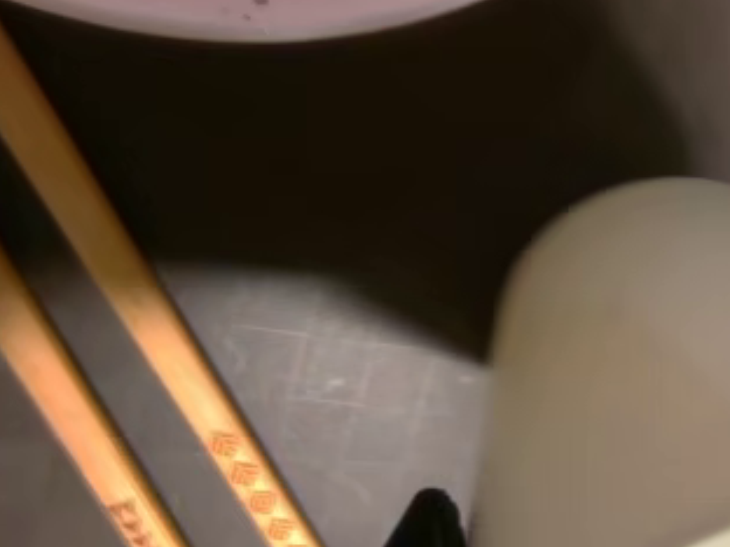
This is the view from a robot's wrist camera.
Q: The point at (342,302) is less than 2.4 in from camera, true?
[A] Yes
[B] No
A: B
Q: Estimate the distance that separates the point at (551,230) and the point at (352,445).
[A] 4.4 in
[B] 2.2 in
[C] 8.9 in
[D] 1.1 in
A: B
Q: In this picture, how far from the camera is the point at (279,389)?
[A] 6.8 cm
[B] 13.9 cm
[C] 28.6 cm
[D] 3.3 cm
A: B
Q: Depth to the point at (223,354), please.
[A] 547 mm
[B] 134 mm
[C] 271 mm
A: B
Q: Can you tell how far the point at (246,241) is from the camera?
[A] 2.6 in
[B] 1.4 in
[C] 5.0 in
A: C
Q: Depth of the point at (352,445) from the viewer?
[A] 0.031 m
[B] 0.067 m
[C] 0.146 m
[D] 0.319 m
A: C
